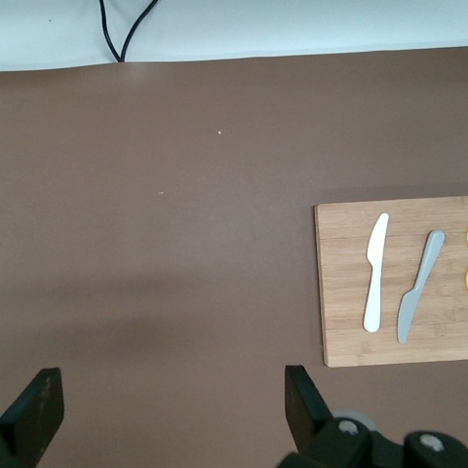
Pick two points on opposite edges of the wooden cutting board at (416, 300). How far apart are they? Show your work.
Physical size ≈ 23.7 cm
Edge pixels: (411, 199), (420, 360)
Size in the image = √((420 - 411)² + (360 - 199)²) = 161 px
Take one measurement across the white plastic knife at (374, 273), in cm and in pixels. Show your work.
Physical size ≈ 16.8 cm
Edge pixels: (369, 331), (379, 217)
Size in the image = √((379 - 369)² + (331 - 217)²) = 114 px
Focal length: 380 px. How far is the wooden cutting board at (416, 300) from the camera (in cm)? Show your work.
Distance from the camera = focal length × physical size / size in the image = 380 × 23.7 / 161 = 55.9 cm
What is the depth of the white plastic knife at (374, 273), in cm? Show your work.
Distance from the camera = focal length × physical size / size in the image = 380 × 16.8 / 114 = 56.0 cm
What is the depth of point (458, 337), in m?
0.546
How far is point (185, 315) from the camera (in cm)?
56.1
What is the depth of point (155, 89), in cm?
57.6
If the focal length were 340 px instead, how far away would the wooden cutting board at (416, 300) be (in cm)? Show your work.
Distance from the camera = focal length × physical size / size in the image = 340 × 23.7 / 161 = 50.0 cm
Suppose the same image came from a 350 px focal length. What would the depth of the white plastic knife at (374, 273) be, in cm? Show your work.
Distance from the camera = focal length × physical size / size in the image = 350 × 16.8 / 114 = 51.6 cm
